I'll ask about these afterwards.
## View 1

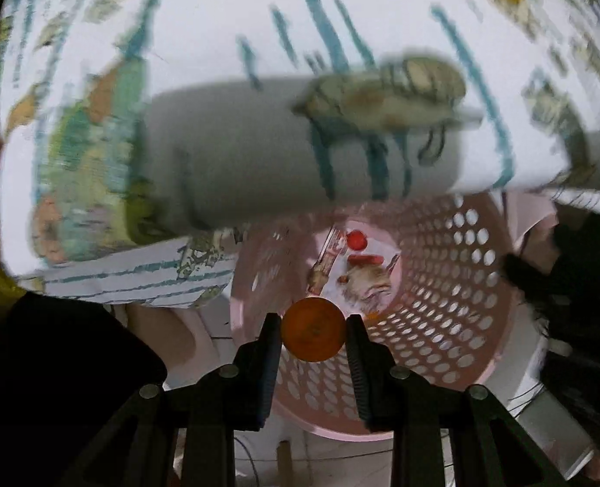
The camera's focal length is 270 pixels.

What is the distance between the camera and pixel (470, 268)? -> 23.3 centimeters.
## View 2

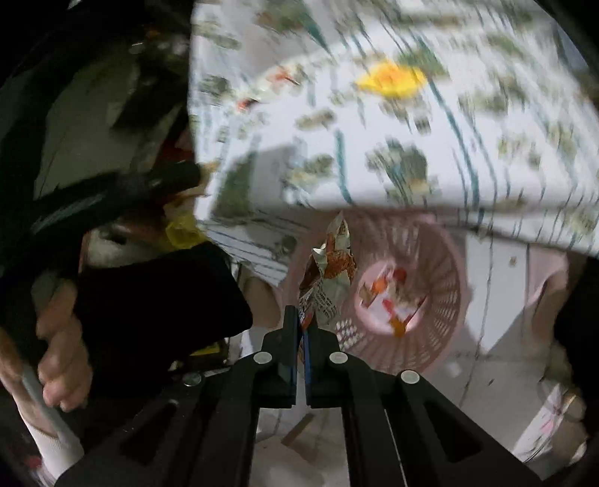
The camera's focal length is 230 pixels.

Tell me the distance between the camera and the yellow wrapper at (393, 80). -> 16.3 centimeters.
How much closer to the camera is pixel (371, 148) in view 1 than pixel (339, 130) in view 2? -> 12.5 centimeters.
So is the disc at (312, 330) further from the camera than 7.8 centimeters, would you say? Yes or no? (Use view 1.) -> Yes.
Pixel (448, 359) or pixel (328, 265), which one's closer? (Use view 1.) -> Pixel (448, 359).
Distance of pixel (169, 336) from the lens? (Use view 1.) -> 34.1 centimeters.
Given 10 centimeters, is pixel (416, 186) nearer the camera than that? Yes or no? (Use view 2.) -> No.
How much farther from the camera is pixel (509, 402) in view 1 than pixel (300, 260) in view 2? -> 8.7 centimeters.
